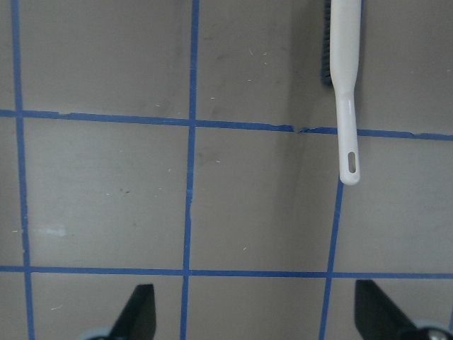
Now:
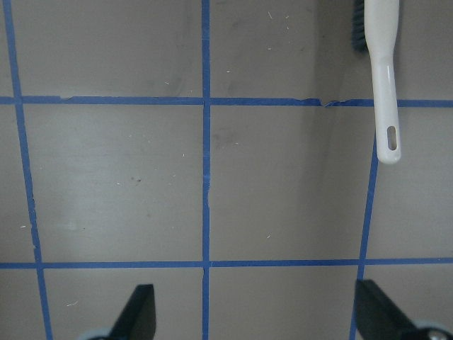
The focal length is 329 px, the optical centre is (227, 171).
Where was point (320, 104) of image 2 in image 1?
[292, 130]
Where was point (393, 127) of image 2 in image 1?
[353, 153]
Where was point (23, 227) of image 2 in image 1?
[15, 231]
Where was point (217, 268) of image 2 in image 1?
[196, 277]
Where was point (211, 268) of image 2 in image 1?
[190, 277]
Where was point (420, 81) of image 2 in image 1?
[380, 113]
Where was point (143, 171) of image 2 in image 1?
[131, 184]
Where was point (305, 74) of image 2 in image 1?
[280, 103]
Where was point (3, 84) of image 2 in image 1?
[6, 99]
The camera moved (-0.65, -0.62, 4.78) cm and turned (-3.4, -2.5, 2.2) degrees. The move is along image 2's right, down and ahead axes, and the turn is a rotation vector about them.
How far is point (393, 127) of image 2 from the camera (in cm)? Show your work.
Same point in image 1: (353, 153)
Lens distortion: small
Without the rotation = (353, 153) rotated by (3.4, 2.5, -2.2) degrees = (369, 128)
Disparity in x = 369 - 393 = -24 px
Pixels from centre = 369 - 227 = 142 px
Depth = (focal length · move right - pixels from centre · move ahead) / disparity = (329 · (-0.65) - 142 · 4.78) / (-24) = (-213.85 - 678.76) / (-24) = -892.61 / (-24) = 37.2 cm
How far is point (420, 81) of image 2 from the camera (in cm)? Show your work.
Same point in image 1: (380, 113)
Lens distortion: small
Without the rotation = (380, 113) rotated by (3.4, 2.5, -2.2) degrees = (397, 85)
Disparity in x = 397 - 420 = -23 px
Pixels from centre = 397 - 227 = 170 px
Depth = (focal length · move right - pixels from centre · move ahead) / disparity = (329 · (-0.65) - 170 · 4.78) / (-23) = (-213.85 - 812.6) / (-23) = -1026.45 / (-23) = 44.6 cm
